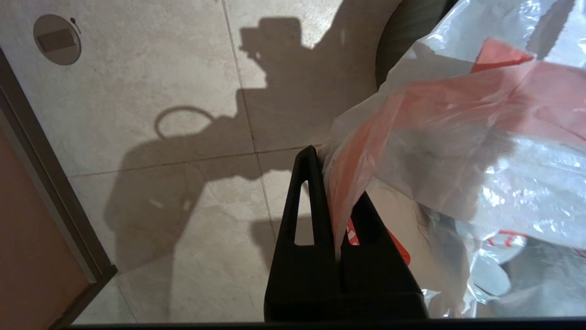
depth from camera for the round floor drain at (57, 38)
37.2 centimeters
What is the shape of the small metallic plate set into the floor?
Round
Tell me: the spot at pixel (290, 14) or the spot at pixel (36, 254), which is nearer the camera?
The spot at pixel (290, 14)
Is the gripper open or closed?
The gripper appears to be closed.
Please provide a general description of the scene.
A black gripper is positioned beside translucent plastic with a reddish band, above a light-coloured tiled floor. A dark shadow is cast across the tiles, and a round fitting is set into the floor near the upper left. A brown surface with a dark border runs along the left side.
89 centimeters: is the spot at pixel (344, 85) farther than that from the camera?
Nope
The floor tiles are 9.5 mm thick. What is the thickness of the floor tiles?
9.5 mm
